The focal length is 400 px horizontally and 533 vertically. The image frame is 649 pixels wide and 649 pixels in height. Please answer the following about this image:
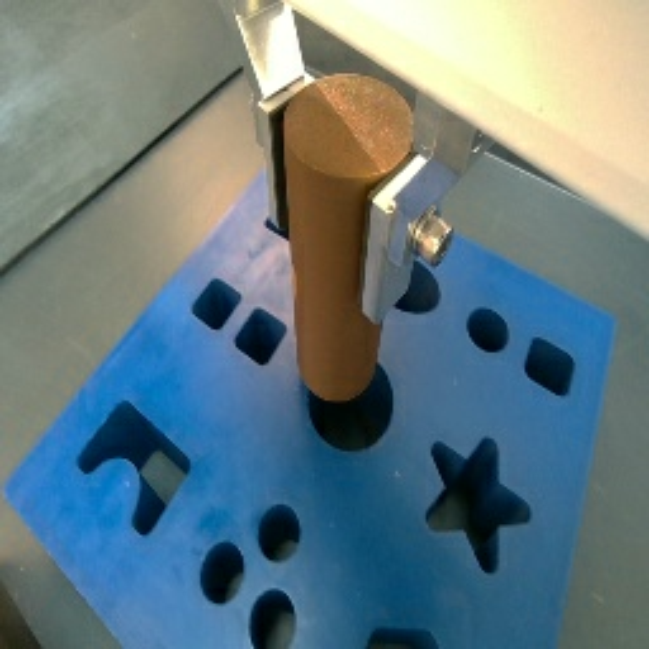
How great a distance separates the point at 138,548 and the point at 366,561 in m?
0.098

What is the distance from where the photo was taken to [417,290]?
0.252 meters

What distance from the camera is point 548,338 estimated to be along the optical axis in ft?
0.695

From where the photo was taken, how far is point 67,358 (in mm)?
274

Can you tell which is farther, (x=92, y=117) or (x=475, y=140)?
(x=92, y=117)

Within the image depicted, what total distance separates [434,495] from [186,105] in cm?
36.3

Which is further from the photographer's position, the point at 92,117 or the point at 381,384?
the point at 92,117

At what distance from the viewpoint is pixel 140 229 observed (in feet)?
1.079

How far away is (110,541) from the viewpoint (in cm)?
17.2

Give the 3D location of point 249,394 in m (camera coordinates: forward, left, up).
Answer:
(0.201, 0.034, -0.027)

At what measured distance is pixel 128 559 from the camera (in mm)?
168

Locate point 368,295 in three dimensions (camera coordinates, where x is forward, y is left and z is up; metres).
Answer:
(0.129, -0.017, 0.007)

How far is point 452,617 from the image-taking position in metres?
0.155

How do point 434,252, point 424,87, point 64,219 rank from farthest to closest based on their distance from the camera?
point 64,219, point 434,252, point 424,87

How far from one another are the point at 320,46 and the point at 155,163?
0.672 feet

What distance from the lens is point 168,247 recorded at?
31.8 centimetres

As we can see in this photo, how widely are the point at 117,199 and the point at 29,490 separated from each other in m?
0.220

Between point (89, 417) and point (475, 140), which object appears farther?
point (89, 417)

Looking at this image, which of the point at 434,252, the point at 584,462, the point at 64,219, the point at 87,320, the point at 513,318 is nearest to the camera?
the point at 434,252

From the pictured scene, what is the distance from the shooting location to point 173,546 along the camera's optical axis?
6.69 inches

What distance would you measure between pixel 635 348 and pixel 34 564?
38.5cm

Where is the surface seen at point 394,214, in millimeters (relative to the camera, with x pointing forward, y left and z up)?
(104, -20, 22)

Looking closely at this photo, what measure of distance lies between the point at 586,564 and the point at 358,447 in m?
0.128
